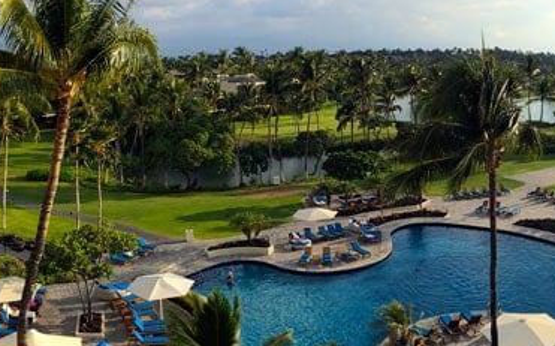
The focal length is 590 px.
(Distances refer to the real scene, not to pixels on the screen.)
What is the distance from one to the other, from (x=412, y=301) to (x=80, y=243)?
1437 cm

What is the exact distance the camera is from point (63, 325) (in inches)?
970

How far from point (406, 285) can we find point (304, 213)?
891 cm

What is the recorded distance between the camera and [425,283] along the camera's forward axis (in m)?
28.0

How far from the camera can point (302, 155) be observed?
6877 centimetres

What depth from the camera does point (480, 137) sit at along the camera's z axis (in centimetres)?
1423

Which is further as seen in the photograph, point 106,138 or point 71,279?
point 106,138

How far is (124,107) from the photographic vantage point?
148 ft

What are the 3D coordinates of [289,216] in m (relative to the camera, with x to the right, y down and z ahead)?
(0.86, 2.91, 39.90)

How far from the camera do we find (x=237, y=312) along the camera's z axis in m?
10.8

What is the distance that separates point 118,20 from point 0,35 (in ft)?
6.94

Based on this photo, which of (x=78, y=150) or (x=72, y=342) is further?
(x=78, y=150)

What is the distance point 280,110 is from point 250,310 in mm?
37700

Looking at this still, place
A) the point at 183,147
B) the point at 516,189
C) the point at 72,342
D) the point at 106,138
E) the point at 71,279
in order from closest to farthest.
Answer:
the point at 72,342, the point at 71,279, the point at 106,138, the point at 516,189, the point at 183,147

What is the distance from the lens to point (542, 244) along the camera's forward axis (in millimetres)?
32195

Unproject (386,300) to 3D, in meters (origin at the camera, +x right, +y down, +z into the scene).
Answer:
(4.94, 5.74, 26.41)

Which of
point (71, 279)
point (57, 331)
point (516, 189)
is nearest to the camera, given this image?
point (57, 331)

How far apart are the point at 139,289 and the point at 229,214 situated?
55.8 ft

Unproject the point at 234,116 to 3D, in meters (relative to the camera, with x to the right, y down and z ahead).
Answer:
(-4.17, -5.61, 59.38)

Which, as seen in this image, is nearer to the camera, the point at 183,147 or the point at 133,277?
the point at 133,277

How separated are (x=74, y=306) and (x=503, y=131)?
66.0 feet

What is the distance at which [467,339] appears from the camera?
21593mm

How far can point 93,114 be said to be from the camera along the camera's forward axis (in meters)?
35.8
